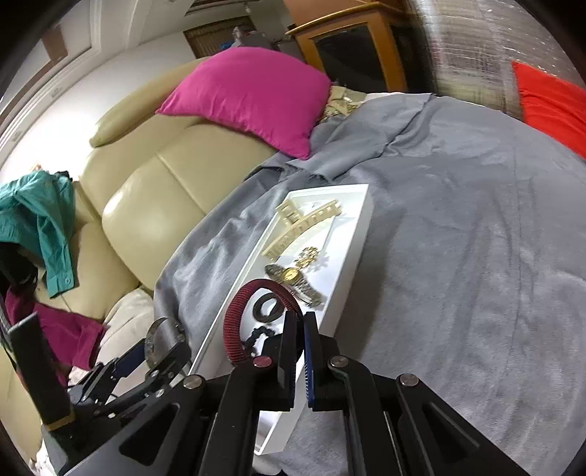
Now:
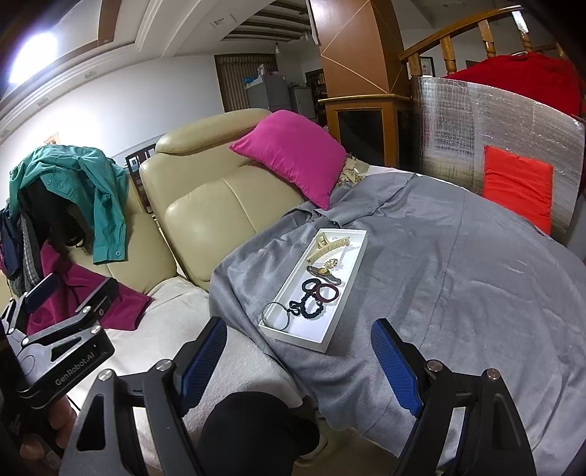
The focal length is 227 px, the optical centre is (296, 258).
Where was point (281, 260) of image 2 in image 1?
[236, 253]
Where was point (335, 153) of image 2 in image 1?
[312, 80]
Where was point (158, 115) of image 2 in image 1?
hidden
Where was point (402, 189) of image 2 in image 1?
[420, 115]
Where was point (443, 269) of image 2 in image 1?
[516, 251]
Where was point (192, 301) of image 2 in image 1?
[141, 327]
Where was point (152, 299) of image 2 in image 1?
[106, 328]
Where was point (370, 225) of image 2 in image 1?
[378, 171]
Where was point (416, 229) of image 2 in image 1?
[454, 173]
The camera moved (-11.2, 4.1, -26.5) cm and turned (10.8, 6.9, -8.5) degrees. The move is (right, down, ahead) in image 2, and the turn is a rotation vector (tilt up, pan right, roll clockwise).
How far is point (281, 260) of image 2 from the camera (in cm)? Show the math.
In image 1: (236, 253)
Lens distortion: small
Without the rotation = (236, 253) rotated by (-10.8, -6.9, 8.5) degrees = (203, 285)
Shift in x = 203 - 281 = -78 px
Pixels from centre = 203 - 296 = -93 px
Depth = (focal length × move right - pixels from centre × move ahead) / shift = (227 × (-11.2) - (-93) × (-26.5)) / (-78) = (-2542.4 - 2464.5) / (-78) = -5006.9 / (-78) = 64.2 cm
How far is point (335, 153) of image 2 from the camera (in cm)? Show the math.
In image 1: (312, 80)
Lens distortion: too large to triangulate
Estimated depth ≈ 82.7 cm
